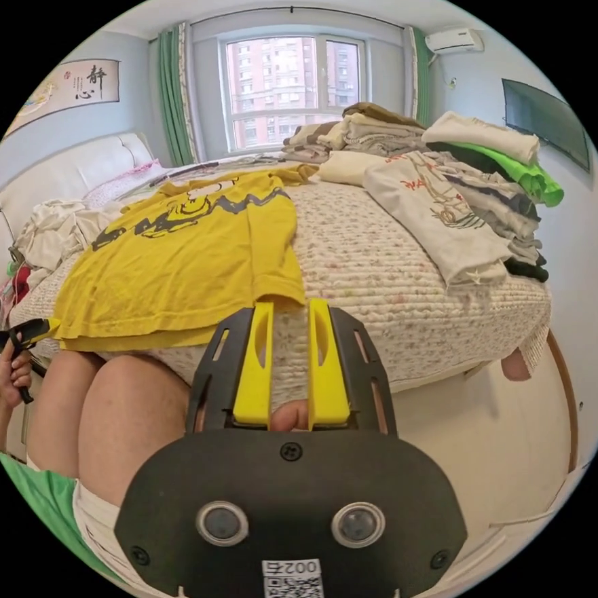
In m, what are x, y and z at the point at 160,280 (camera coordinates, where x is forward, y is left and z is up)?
(0.215, 0.185, 0.026)

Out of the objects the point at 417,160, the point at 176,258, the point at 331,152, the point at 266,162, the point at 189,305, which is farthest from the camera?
the point at 266,162

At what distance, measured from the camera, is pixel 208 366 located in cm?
7.2

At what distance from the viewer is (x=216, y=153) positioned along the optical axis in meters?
2.078

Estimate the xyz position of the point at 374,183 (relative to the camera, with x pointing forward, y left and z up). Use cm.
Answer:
(37.9, -17.6, 26.7)

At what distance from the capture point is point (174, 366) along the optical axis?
216mm

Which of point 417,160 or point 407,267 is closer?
point 407,267

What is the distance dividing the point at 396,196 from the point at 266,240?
0.897ft

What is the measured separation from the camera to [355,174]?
1.569 ft

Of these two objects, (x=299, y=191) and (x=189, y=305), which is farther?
(x=299, y=191)

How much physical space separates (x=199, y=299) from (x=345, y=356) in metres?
0.185

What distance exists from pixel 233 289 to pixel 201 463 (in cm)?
18.8

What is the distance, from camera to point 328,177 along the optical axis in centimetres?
53.7

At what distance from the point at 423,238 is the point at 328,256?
15.6 cm

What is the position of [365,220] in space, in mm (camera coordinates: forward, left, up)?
(320, -121, 143)

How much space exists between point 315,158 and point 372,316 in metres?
1.009

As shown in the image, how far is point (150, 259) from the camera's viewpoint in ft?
0.799

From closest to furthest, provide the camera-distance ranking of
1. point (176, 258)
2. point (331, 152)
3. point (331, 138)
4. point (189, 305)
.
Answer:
point (189, 305) → point (176, 258) → point (331, 152) → point (331, 138)

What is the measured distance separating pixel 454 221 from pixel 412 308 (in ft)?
0.797

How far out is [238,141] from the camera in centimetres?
213.0

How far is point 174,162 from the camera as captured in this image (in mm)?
1870

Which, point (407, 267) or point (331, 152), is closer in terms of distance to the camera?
point (407, 267)

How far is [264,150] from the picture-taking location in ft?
7.220
